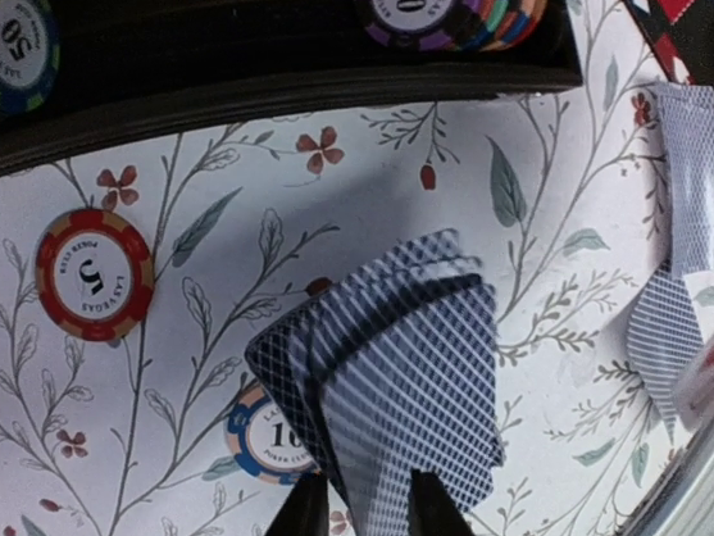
how much farther the spot at pixel column 474, row 450 is than the spot at pixel column 300, row 495 (mm): 46
depth gap the spot at pixel column 672, row 69 vs the blue chip at pixel column 268, row 434 (mm): 28
the red chip at pixel column 94, row 273 distance to camera (mm): 115
lens-to-spot at pixel column 676, row 350 distance (mm): 183
camera depth of the spot at pixel column 460, row 144 (mm): 140
measured distance the red chip at pixel column 94, row 273 to the blue chip at pixel column 268, row 434 (mm): 74
camera depth of the spot at pixel column 631, row 395 (mm): 178
camera depth of the spot at pixel column 46, row 213 (mm): 110
